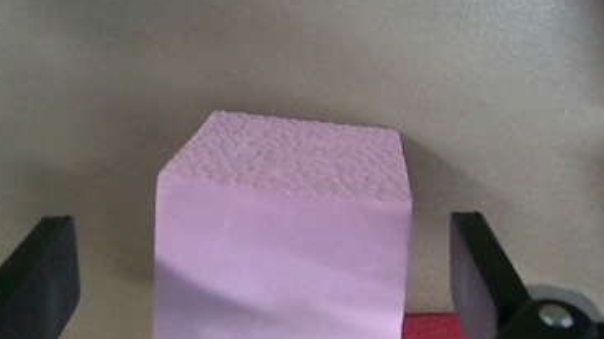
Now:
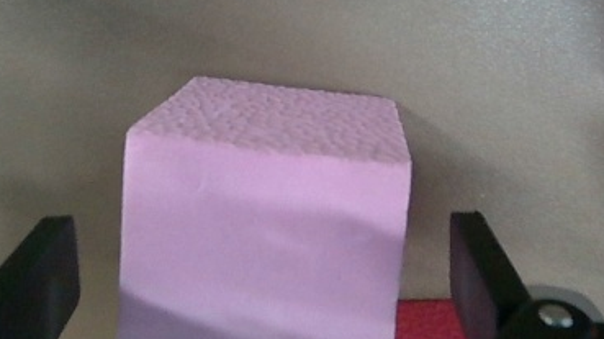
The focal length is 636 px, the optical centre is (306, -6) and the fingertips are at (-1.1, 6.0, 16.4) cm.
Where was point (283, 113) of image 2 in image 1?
[297, 150]
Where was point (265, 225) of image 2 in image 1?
[283, 257]
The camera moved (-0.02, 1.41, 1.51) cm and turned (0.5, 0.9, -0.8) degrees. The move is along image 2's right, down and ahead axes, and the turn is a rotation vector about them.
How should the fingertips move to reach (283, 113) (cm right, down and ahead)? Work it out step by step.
Match in image 1: (297, 150)
Lens distortion: small
Corrected for the turn = (297, 150) rotated by (-0.5, -0.9, 0.8) degrees = (285, 156)
Disparity in y = 156 - 113 = 43 px
Pixels from centre = 156 - (-6) = 162 px
Depth = (focal length * move down - pixels from centre * move ahead) / disparity = (636 * 1.41 - 162 * 1.51) / 43 = (896.76 - 244.62) / 43 = 652.14 / 43 = 15.2 cm
Right of the camera = (x - centre x) * depth / focal length = (283 - 306) * 15.2 / 636 = -0.5 cm
Down from the camera = (y - centre y) * depth / focal length = (113 - (-6)) * 15.2 / 636 = 2.8 cm
Offset = (right, down, depth) - fingertips = (-0.5, 2.8, 15.2) - (-1.1, 6.0, 16.4) = (0.6, -3.2, -1.2) cm
Between the fingers? no
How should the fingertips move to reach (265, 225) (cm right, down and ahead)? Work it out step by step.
Match in image 1: (283, 257)
Lens distortion: small
Corrected for the turn = (283, 257) rotated by (-0.5, -0.9, 0.8) degrees = (269, 263)
Disparity in y = 263 - 225 = 38 px
Pixels from centre = 263 - (-6) = 269 px
Depth = (focal length * move down - pixels from centre * move ahead) / disparity = (636 * 1.41 - 269 * 1.51) / 38 = (896.76 - 406.19) / 38 = 490.57 / 38 = 12.9 cm
Right of the camera = (x - centre x) * depth / focal length = (265 - 306) * 12.9 / 636 = -0.8 cm
Down from the camera = (y - centre y) * depth / focal length = (225 - (-6)) * 12.9 / 636 = 4.7 cm
Offset = (right, down, depth) - fingertips = (-0.8, 4.7, 12.9) - (-1.1, 6.0, 16.4) = (0.3, -1.3, -3.5) cm
Between the fingers? maybe
